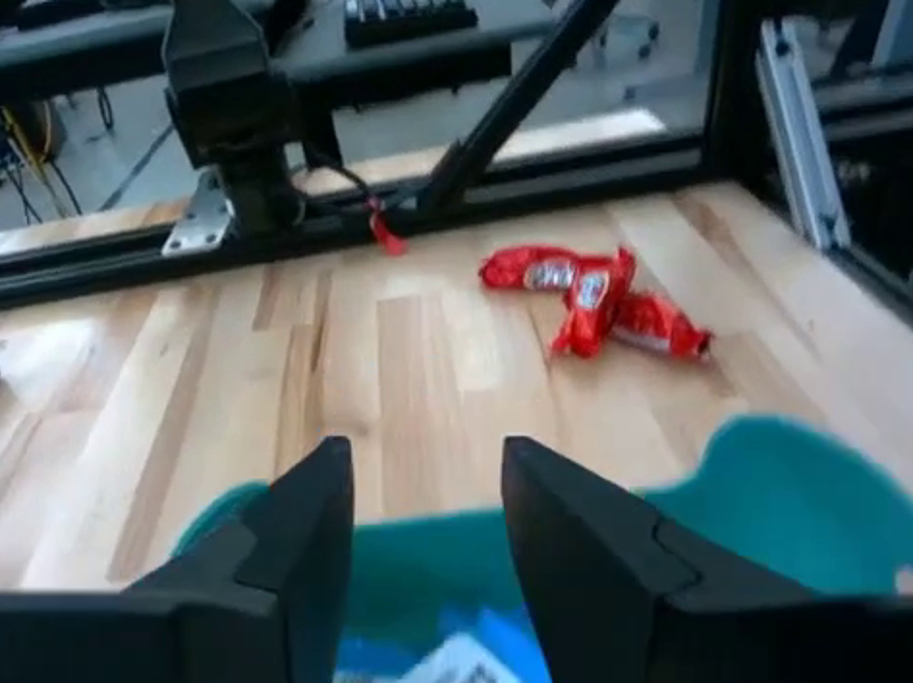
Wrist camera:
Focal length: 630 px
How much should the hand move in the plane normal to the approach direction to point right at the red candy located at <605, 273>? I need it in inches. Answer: It's 4.7 in to the right and 0.9 in down.
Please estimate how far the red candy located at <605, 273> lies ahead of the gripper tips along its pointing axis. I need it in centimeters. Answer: Around 24.9 cm forward.
